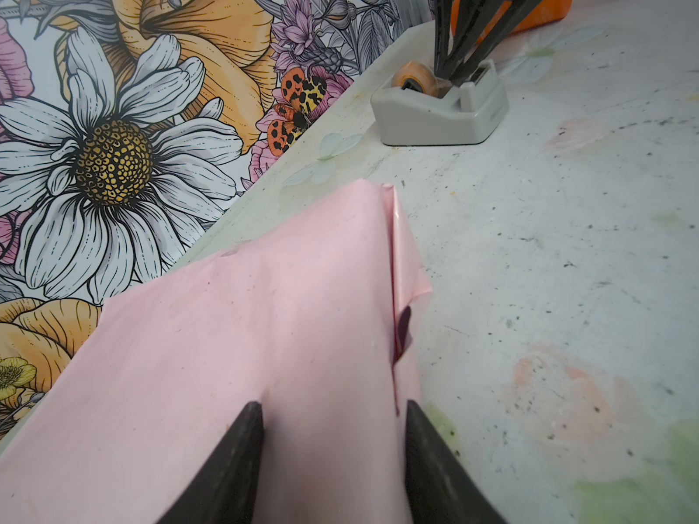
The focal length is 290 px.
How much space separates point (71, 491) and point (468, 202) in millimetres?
260

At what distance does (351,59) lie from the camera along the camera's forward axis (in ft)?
1.764

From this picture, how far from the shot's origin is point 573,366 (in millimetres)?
138

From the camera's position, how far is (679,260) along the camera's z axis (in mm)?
144

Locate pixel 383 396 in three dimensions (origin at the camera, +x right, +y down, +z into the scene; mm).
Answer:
(9, 33, 80)

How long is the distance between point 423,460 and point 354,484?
1.8cm

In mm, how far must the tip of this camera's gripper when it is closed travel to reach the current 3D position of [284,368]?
22

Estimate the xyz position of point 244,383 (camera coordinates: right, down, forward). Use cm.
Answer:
(-3.8, 4.0, 10.5)

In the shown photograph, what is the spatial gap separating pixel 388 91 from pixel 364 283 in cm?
24.7

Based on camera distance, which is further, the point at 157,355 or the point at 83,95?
the point at 83,95

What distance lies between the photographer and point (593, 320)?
14.5 centimetres

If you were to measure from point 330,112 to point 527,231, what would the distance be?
38.0cm

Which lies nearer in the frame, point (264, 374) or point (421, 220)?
point (264, 374)

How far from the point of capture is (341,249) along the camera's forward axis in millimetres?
113

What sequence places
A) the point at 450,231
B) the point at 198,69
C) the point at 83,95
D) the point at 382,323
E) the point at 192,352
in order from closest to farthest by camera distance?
the point at 382,323 → the point at 192,352 → the point at 450,231 → the point at 83,95 → the point at 198,69

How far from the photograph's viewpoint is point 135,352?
15.2cm

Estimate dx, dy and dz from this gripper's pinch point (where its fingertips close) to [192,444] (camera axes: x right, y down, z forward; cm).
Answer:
(-4.9, 1.2, 0.7)

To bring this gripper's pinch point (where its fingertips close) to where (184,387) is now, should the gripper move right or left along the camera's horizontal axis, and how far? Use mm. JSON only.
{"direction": "left", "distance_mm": 62}

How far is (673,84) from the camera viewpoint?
0.204 meters

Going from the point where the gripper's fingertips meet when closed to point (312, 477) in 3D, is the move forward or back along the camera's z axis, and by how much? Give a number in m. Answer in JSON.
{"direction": "back", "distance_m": 0.019}

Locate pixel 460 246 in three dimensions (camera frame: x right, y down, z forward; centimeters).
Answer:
(7.4, -1.0, 20.2)

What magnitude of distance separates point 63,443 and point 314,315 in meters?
0.139

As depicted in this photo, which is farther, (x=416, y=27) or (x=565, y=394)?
(x=416, y=27)

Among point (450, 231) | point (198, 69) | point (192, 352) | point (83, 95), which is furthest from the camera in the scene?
point (198, 69)

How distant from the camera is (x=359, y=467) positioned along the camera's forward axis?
0.072 m

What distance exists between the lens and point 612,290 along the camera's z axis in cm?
14.9

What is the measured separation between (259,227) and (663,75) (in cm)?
36.1
